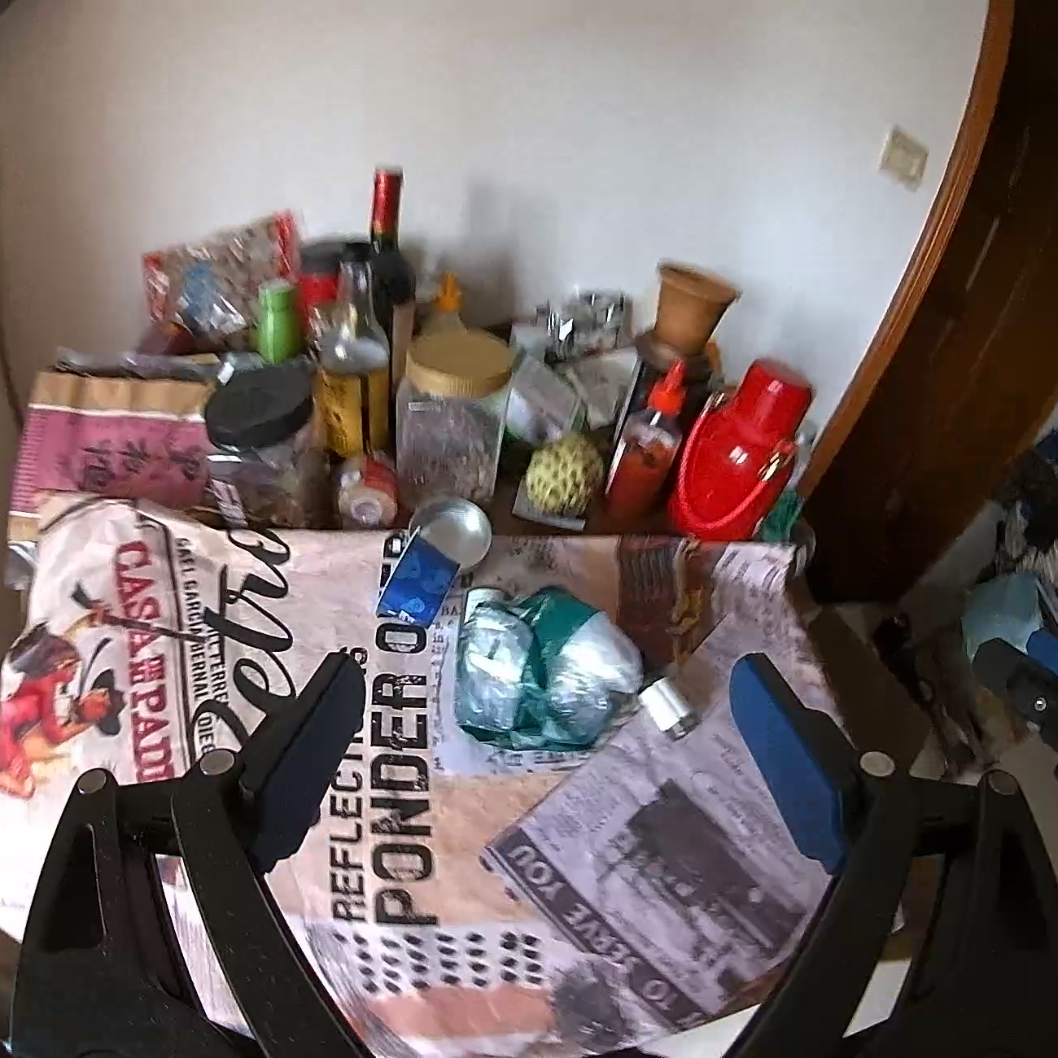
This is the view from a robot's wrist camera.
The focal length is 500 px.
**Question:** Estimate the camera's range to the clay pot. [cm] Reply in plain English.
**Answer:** 41.5 centimeters, roughly.

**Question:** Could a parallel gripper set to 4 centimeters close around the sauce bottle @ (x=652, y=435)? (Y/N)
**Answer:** N

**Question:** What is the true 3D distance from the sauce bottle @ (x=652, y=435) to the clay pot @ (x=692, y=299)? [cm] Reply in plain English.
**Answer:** Estimated: 13.6 centimeters.

